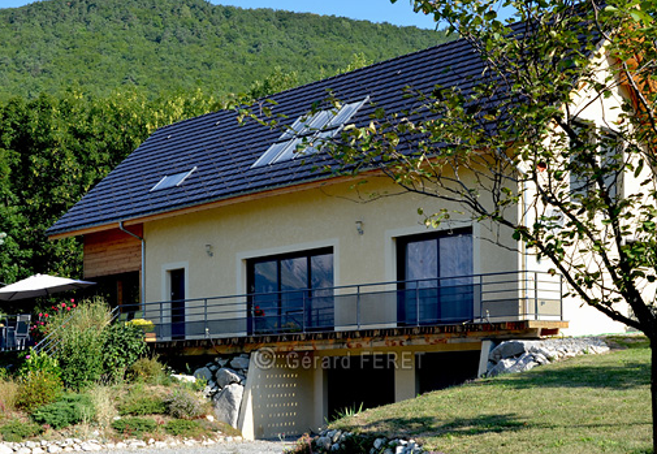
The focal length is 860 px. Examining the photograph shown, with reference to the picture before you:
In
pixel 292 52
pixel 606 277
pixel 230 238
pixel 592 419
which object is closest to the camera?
pixel 592 419

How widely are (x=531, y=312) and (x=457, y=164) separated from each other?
8934 millimetres

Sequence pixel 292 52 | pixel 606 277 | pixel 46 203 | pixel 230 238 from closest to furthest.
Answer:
pixel 606 277 → pixel 230 238 → pixel 46 203 → pixel 292 52

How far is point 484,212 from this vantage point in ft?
19.9

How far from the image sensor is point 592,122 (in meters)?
5.69

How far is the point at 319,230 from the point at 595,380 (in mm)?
8221

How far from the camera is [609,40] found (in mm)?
5359

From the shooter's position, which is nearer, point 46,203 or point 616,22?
point 616,22

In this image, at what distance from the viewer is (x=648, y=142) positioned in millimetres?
5875

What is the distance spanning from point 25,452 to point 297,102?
1188cm

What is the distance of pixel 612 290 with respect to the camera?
581cm

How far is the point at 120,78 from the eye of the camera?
5526 cm

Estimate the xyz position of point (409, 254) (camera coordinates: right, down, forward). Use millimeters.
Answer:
(1659, 562, 17679)

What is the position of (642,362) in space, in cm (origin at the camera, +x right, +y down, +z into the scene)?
(477, 206, 1301)

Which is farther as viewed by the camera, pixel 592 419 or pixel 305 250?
pixel 305 250

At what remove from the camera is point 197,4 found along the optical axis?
73.5m

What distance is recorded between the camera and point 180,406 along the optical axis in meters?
16.6

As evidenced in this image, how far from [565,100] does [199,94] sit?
137 ft

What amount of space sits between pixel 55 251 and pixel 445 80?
826 inches

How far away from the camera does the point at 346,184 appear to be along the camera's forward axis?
1803 centimetres

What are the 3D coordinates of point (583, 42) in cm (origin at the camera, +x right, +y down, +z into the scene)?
(200, -145, 673)

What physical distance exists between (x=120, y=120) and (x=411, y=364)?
84.1 ft

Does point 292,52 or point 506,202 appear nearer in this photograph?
point 506,202
